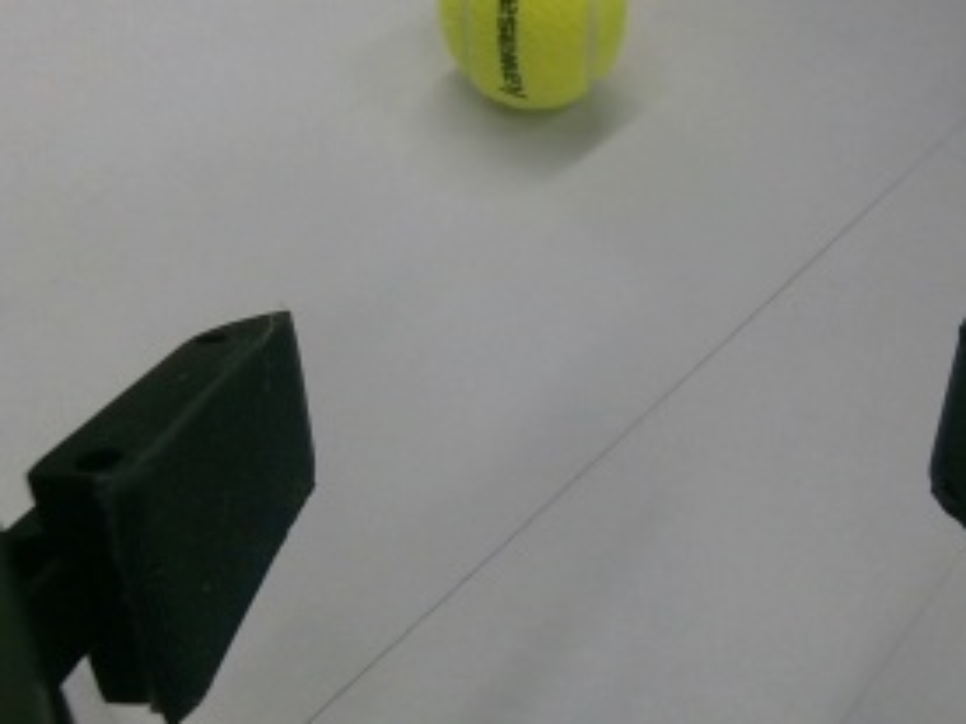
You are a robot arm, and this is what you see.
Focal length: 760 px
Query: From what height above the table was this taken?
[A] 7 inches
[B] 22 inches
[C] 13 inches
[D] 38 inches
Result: A
